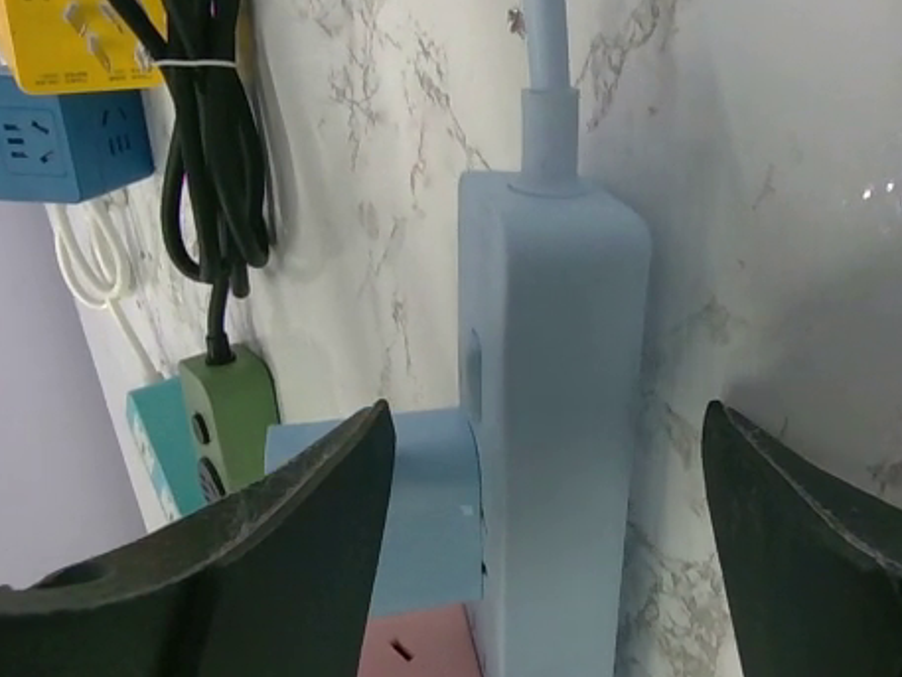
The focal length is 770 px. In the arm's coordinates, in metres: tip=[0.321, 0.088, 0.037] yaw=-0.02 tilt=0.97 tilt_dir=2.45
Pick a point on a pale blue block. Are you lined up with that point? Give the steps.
Pale blue block: at (431, 551)
Going straight down, the gripper lands at: (547, 425)
Offset right in the picture ≈ -0.009 m
Offset up in the picture ≈ -0.023 m
Picture right, in the arm's axes = (cos(yaw), sin(yaw)) = (cos(-0.02), sin(-0.02)) = (1.000, -0.020)
Picture up, in the arm's axes = (-sin(yaw), cos(yaw)) = (0.020, 1.000)
Move = offset right · picture right + offset up · picture up = -0.009 · (1.000, -0.020) + (-0.023) · (0.020, 1.000) = (-0.009, -0.023) m
New position = tip + move = (0.321, 0.088) + (-0.009, -0.023) = (0.312, 0.065) m
Length of the move = √((-0.009)² + (-0.023)²) = 0.025 m
Lined up (within 0.02 m)? 0.025 ≥ 0.02, so no
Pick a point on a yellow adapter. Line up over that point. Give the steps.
Yellow adapter: at (62, 40)
Going straight down, the gripper lands at: (547, 425)
Offset right in the picture ≈ -0.292 m
Offset up in the picture ≈ 0.076 m
Picture right, in the arm's axes = (cos(yaw), sin(yaw)) = (cos(-0.02), sin(-0.02)) = (1.000, -0.020)
Picture up, in the arm's axes = (-sin(yaw), cos(yaw)) = (0.020, 1.000)
Move = offset right · picture right + offset up · picture up = -0.292 · (1.000, -0.020) + 0.076 · (0.020, 1.000) = (-0.290, 0.082) m
New position = tip + move = (0.321, 0.088) + (-0.290, 0.082) = (0.031, 0.170) m
Length of the move = √((-0.290)² + 0.082²) = 0.301 m
Already lined up (within 0.02 m)? 0.301 ≥ 0.02, so no
